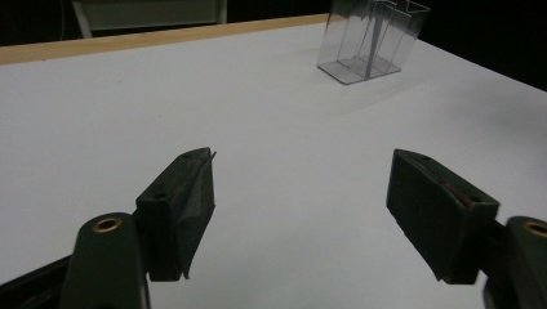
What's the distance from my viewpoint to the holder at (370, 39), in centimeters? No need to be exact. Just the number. 33
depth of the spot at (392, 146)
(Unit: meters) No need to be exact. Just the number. 0.28
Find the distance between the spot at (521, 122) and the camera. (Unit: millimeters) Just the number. 355
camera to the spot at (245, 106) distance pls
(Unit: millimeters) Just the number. 295
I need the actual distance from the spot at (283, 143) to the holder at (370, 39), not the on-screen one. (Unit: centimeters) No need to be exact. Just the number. 18
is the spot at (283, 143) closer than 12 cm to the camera No
